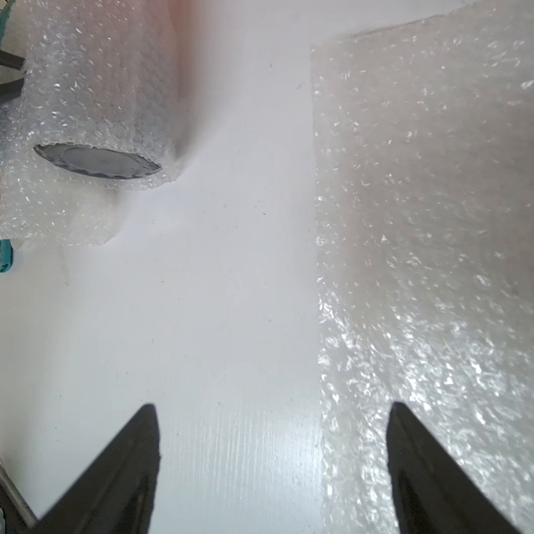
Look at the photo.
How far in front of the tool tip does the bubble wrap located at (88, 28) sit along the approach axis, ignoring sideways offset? Around 20.9 centimetres
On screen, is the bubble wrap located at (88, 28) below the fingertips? No
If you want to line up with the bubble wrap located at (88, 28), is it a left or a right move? Left
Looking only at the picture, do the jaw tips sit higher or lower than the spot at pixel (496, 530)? Higher
